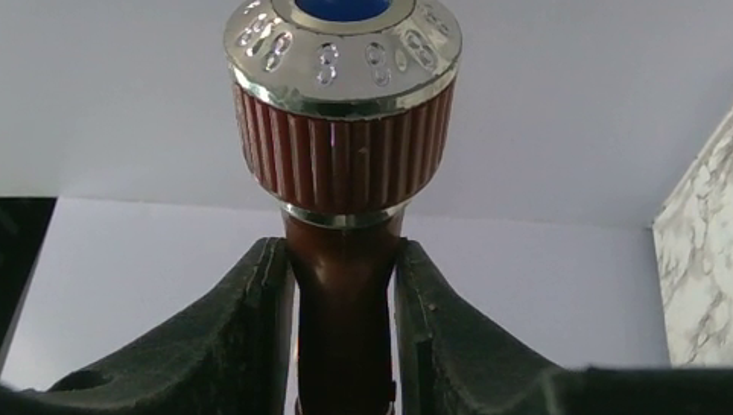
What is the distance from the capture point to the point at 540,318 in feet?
3.118

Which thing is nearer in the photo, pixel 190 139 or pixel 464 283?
pixel 190 139

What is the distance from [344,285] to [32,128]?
0.858m

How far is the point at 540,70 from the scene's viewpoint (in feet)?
2.299

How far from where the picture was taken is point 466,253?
0.998 m

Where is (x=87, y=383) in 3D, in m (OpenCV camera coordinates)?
(-0.030, 0.019, 0.072)

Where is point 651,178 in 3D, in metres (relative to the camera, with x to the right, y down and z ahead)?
(0.382, -0.039, 0.878)

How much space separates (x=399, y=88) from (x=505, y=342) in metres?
0.039

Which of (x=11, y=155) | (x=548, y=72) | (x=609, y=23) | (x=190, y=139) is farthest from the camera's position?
(x=11, y=155)

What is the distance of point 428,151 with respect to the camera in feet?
0.352

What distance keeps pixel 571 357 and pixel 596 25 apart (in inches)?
19.21

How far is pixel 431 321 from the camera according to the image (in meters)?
0.095

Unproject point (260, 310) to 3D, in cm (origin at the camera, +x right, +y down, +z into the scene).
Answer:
(-1.7, 1.6, 10.5)

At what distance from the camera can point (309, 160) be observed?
0.333 feet

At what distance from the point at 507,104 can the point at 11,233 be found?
2546 mm

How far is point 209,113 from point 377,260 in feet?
2.345

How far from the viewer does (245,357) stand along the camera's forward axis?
0.304 feet

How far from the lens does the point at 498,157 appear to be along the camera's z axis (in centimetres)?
86.2

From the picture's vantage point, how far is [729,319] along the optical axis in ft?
2.328

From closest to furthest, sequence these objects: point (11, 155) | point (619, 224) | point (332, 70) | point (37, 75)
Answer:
point (332, 70) → point (37, 75) → point (11, 155) → point (619, 224)

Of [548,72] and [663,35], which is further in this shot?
[548,72]

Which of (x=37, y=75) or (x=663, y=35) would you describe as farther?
(x=37, y=75)

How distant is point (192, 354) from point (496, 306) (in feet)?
2.989
